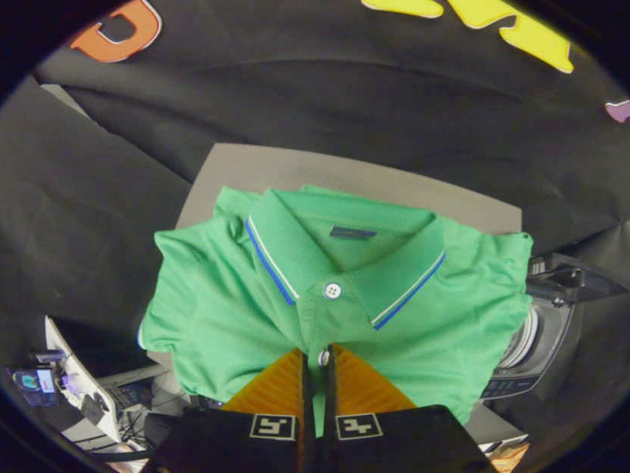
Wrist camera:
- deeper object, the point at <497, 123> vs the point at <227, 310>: the point at <497, 123>
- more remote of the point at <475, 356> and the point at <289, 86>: the point at <289, 86>
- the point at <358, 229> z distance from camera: 18.6 cm
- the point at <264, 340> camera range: 16.6 cm
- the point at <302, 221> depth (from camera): 18.8 cm
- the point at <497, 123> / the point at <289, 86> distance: 54.3 cm
